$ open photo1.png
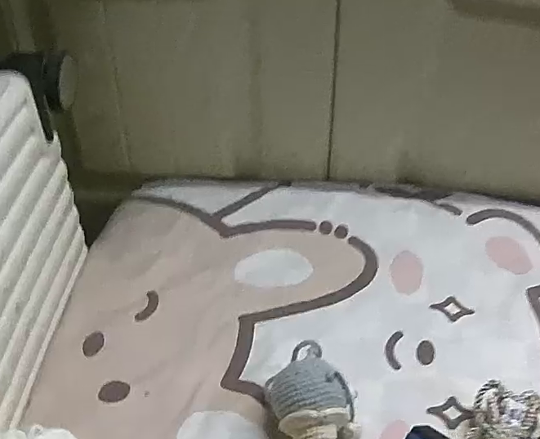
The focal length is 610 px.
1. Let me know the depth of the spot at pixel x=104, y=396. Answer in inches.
16.6 inches
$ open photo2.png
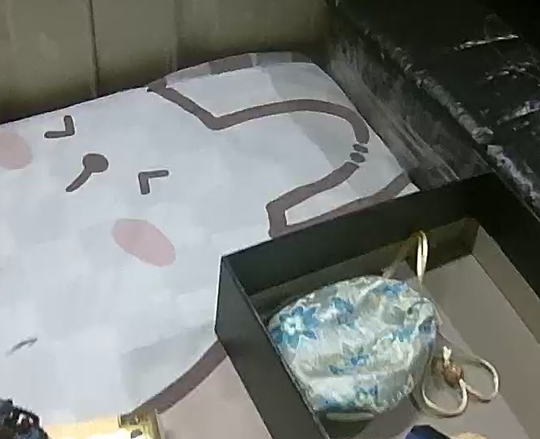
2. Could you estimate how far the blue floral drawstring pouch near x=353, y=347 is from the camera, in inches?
12.7 inches
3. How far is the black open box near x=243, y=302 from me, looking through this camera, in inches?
11.6 inches
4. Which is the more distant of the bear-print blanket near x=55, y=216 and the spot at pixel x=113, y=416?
The bear-print blanket near x=55, y=216
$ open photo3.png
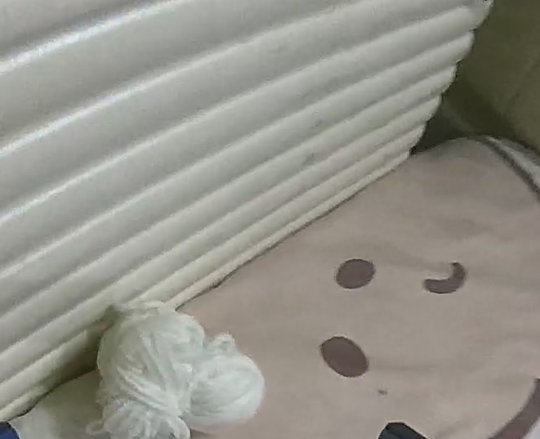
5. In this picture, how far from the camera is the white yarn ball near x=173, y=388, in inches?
8.4 inches
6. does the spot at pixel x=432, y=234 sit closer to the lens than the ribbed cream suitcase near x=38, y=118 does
No
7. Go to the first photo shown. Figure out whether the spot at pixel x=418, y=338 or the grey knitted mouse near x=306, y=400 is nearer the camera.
The grey knitted mouse near x=306, y=400
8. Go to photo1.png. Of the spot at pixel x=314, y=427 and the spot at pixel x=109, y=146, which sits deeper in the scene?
The spot at pixel x=109, y=146
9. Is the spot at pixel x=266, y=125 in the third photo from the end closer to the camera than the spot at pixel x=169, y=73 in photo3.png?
No
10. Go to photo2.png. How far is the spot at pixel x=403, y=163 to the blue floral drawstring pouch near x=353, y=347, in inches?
7.7 inches
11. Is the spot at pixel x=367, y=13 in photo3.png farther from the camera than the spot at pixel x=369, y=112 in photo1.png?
No
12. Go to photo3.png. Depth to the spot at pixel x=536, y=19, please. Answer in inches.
15.3 inches
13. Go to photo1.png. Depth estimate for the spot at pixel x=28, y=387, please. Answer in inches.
17.1 inches
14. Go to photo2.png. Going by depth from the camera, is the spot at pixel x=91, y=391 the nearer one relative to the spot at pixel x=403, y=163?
Yes
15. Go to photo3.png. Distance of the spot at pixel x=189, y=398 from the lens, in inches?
8.6 inches
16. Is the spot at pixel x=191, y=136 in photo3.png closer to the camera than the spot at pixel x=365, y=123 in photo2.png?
Yes
